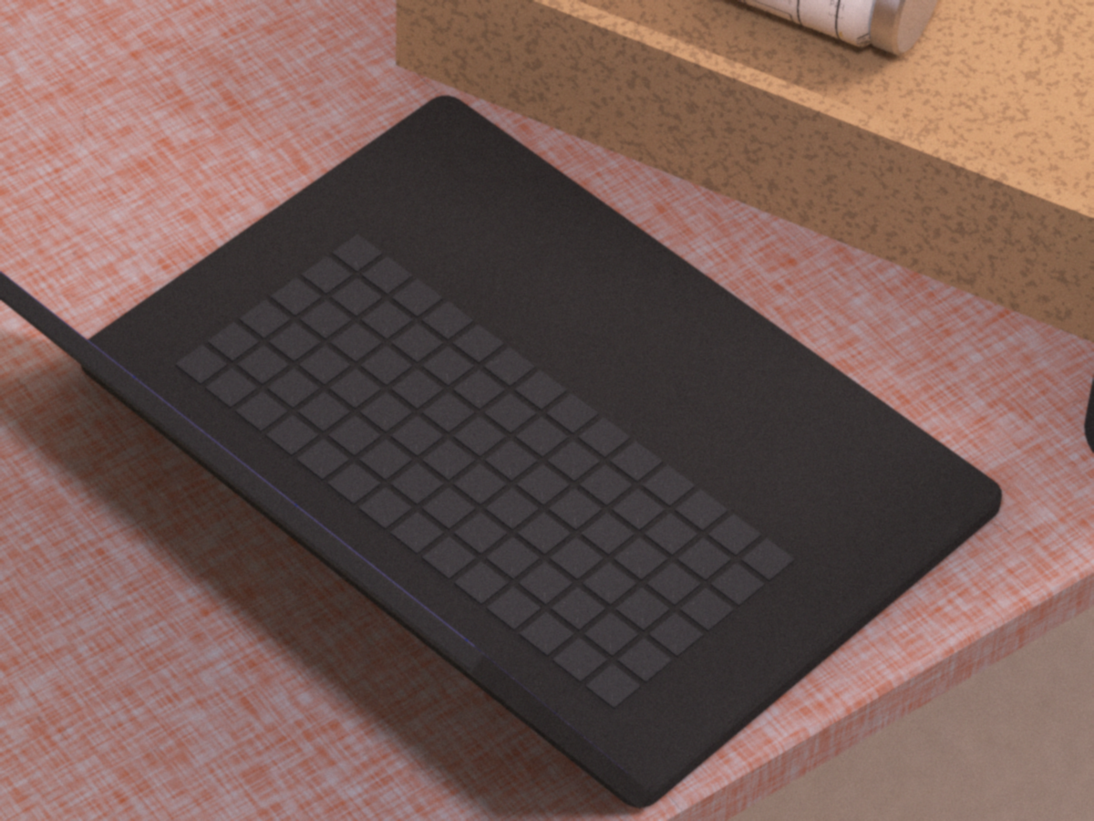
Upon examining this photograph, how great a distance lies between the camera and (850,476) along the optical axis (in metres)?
1.819

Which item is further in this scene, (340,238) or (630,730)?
(340,238)

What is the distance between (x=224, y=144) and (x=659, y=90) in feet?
0.670

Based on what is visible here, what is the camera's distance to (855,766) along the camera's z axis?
2526mm

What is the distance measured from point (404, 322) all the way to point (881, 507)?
0.228 metres

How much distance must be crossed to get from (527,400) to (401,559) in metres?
0.104

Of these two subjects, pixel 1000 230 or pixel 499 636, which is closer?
pixel 499 636

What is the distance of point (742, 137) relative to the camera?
1.911m

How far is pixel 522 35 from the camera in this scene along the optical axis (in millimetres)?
1935

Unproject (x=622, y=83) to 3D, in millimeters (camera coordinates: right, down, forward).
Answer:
(34, -148, 1925)

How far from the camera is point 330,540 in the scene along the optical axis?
5.093 ft

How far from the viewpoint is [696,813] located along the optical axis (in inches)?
68.02

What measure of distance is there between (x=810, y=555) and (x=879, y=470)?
2.25 inches

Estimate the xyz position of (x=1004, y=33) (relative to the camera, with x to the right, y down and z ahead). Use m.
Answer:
(0.217, -0.179, 2.015)

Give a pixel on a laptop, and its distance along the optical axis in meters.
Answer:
(540, 442), 1.825 meters

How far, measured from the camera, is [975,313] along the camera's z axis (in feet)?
6.235

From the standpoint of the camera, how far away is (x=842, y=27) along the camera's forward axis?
1.975 meters
